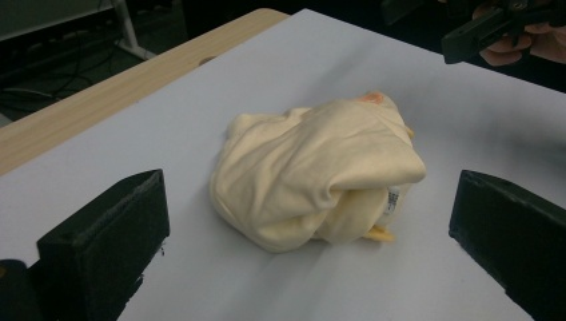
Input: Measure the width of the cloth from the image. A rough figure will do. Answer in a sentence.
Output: It's about 0.15 m across.
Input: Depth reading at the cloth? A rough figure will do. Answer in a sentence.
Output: Its depth is about 0.16 m.
